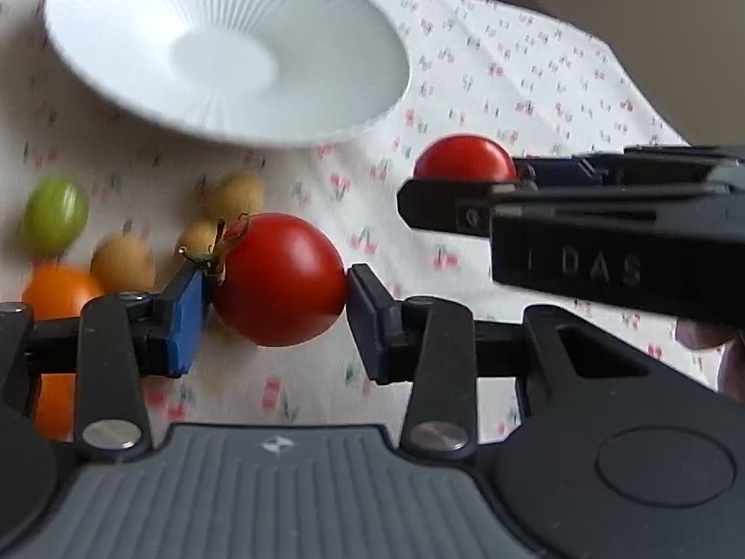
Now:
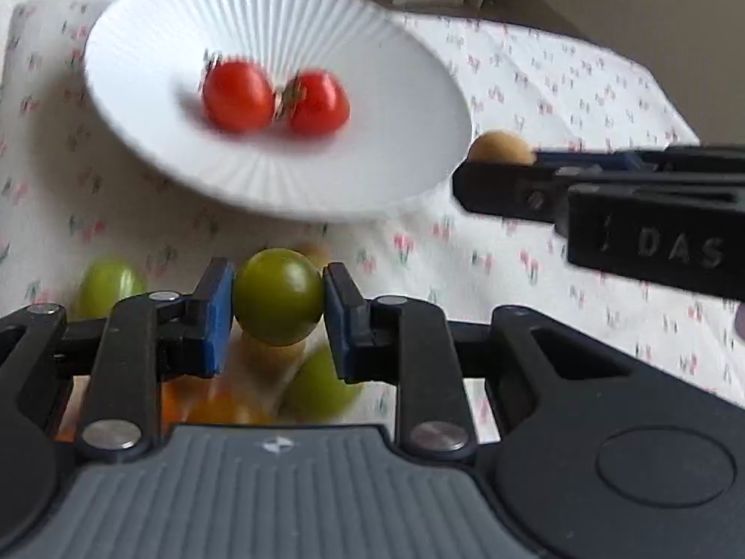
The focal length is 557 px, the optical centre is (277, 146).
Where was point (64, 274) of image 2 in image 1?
[15, 195]
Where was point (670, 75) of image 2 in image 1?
[640, 59]
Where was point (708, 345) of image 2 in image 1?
hidden
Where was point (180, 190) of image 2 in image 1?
[129, 125]
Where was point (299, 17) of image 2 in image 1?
out of view
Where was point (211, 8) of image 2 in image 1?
out of view
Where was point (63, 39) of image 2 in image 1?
out of view
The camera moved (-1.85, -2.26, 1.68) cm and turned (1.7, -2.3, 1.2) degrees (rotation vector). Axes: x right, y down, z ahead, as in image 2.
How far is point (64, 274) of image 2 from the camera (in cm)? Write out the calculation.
Same point in image 1: (15, 195)
Lens distortion: too large to triangulate
Depth ≈ 22.3 cm
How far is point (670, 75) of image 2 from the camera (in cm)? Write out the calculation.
Same point in image 1: (640, 59)
Lens distortion: too large to triangulate
Depth ≈ 95.1 cm
